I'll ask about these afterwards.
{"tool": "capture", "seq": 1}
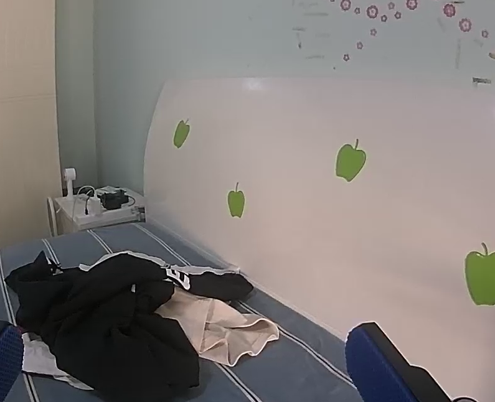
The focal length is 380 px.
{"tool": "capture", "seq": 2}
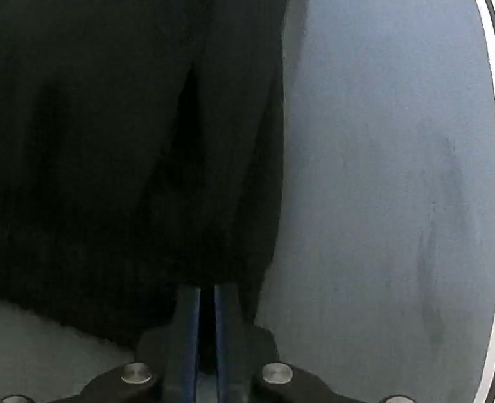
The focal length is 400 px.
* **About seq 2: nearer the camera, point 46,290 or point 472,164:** Point 46,290.
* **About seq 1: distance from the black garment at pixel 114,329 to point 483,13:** 0.87 m.
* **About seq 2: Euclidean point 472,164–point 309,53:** 0.07 m.
